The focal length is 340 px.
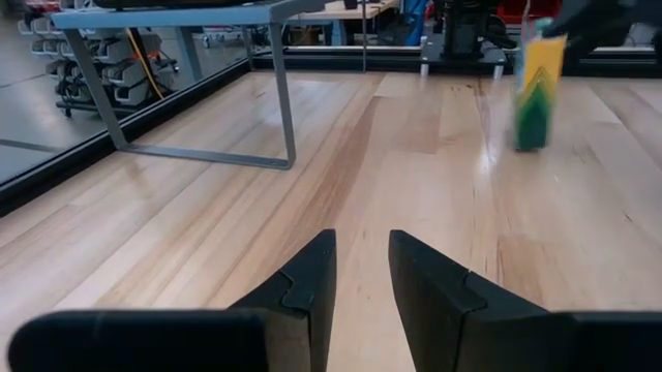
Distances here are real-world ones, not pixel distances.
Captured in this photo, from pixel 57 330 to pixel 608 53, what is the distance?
2.182ft

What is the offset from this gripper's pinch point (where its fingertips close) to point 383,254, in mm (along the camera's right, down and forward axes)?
(22, 24, 108)

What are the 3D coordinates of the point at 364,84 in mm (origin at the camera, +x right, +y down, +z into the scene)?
(47, -159, 508)

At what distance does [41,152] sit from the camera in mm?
2273

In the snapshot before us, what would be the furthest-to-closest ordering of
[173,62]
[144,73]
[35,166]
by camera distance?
1. [173,62]
2. [144,73]
3. [35,166]

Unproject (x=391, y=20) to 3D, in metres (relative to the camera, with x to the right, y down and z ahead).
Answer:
(0.402, -1.177, 2.321)

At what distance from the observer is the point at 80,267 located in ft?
0.742

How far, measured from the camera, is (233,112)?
0.449 metres

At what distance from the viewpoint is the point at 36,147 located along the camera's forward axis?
2.351 meters

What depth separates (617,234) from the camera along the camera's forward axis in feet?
0.719

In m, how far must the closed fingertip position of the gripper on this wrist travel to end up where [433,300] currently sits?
0.041

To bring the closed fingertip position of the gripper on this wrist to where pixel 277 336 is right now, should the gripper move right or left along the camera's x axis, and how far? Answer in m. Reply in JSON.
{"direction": "left", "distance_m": 0.017}

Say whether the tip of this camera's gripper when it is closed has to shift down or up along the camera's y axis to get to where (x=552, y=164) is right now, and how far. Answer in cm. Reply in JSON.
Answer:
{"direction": "up", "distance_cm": 4.0}

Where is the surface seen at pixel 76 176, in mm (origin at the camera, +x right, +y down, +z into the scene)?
(-256, -13, 330)

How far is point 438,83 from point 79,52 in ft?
1.421

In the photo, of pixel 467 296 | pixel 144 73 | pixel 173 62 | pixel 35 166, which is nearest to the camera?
pixel 467 296

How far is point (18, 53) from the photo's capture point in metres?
3.984

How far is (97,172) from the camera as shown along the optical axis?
336 mm

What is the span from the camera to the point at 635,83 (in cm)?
43.8

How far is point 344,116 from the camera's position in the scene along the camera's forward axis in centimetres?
41.1

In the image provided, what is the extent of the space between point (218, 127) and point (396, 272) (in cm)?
36.5

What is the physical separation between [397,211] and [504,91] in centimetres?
30.1

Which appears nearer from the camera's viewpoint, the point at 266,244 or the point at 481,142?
the point at 266,244

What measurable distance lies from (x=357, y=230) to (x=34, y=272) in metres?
0.221

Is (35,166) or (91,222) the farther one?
(35,166)

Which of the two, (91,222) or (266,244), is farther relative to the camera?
(91,222)

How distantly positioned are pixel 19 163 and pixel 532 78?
113.65 inches
